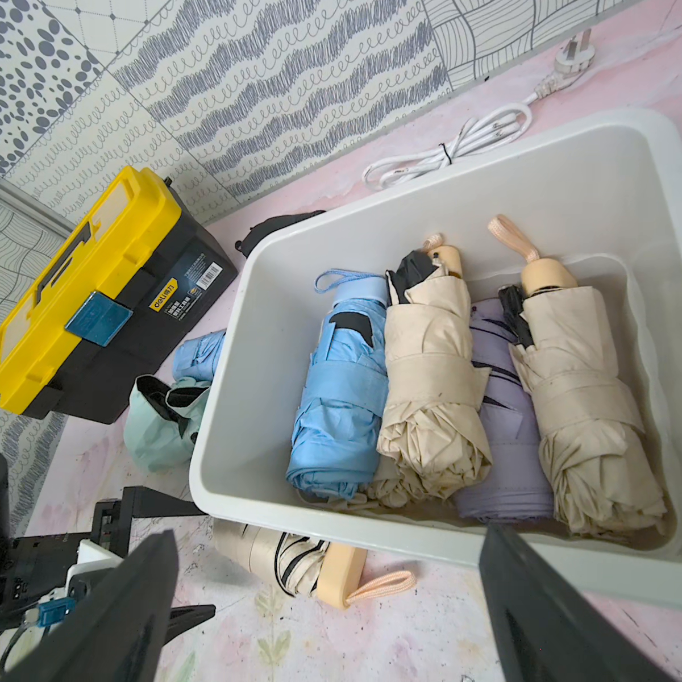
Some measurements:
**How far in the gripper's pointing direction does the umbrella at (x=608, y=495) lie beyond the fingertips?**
Close to 8.1 centimetres.

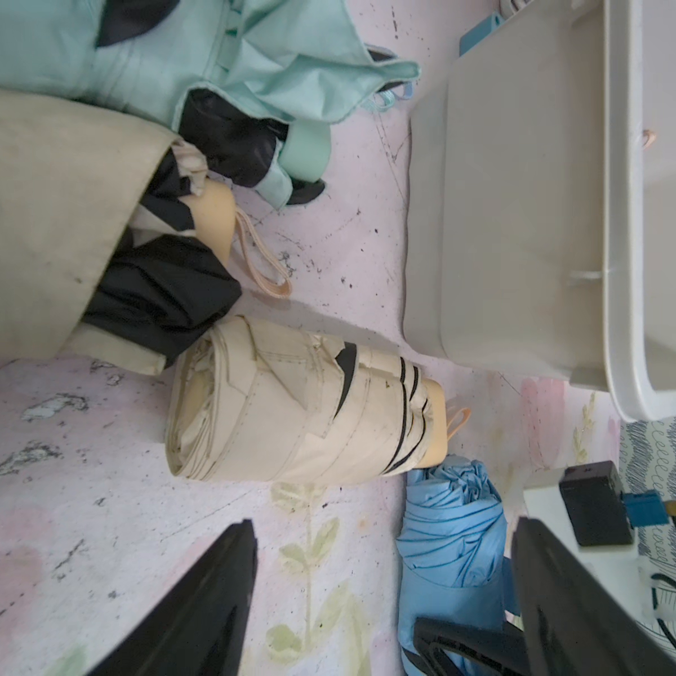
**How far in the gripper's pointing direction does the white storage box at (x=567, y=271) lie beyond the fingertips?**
Close to 8.7 centimetres.

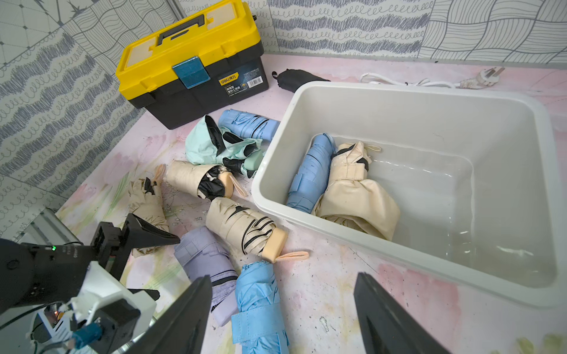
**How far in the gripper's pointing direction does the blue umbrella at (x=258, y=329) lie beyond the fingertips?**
Close to 8.4 centimetres.

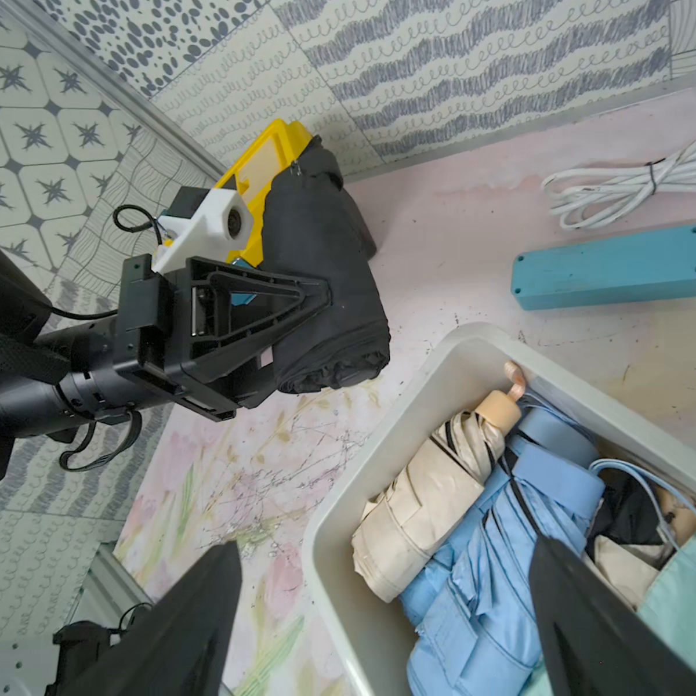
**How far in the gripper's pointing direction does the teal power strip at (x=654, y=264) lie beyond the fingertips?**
Close to 26.4 centimetres.

